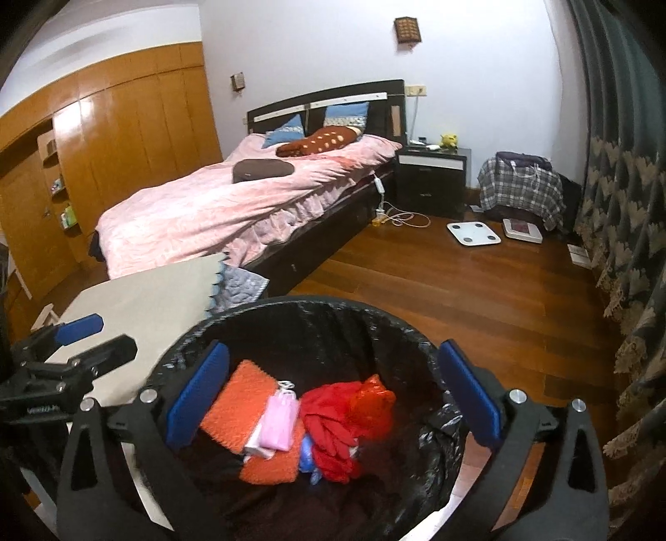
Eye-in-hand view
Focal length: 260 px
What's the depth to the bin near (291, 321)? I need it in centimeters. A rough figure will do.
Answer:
35 centimetres
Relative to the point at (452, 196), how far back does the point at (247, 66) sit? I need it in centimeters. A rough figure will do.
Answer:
62 centimetres
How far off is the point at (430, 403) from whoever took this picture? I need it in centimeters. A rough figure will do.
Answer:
21 centimetres
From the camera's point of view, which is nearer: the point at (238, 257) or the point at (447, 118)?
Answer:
the point at (238, 257)
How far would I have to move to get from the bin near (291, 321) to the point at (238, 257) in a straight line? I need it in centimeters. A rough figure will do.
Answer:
65 centimetres
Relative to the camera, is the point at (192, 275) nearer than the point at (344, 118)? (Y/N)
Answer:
Y
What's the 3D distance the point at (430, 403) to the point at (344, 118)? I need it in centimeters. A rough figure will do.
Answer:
210 centimetres
